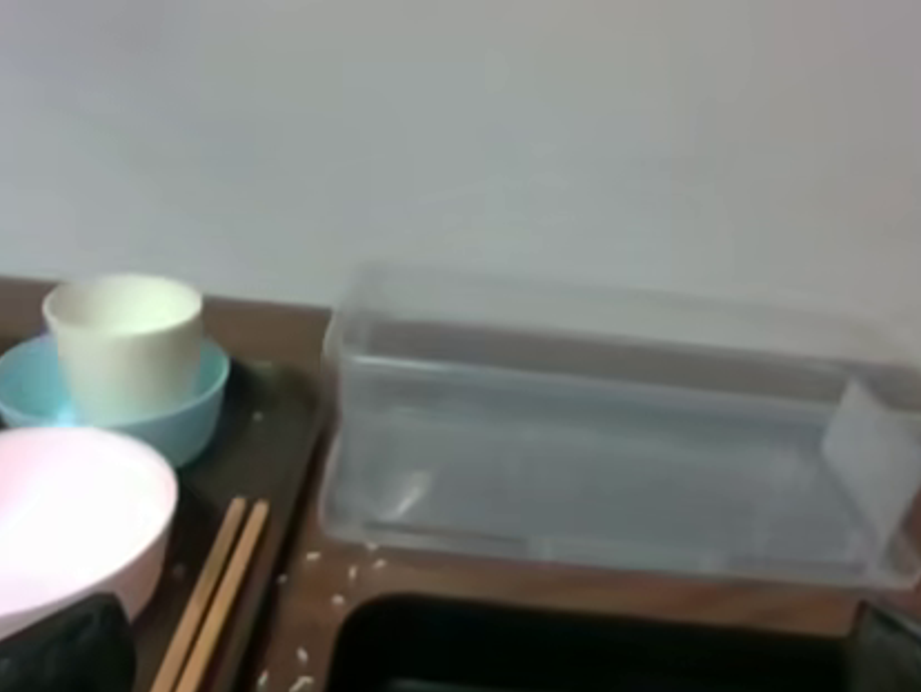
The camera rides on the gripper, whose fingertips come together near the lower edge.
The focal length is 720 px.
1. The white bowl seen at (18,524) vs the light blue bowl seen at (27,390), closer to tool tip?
the white bowl
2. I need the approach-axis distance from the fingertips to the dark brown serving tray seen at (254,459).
approx. 28.5 cm
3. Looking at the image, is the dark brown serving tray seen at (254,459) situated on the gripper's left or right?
left
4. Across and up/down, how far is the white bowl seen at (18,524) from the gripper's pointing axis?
left 20.7 cm, down 11.4 cm
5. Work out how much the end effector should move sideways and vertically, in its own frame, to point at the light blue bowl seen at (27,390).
left 24.3 cm, down 8.5 cm
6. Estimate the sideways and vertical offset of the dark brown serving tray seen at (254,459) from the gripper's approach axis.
left 12.9 cm, down 13.1 cm
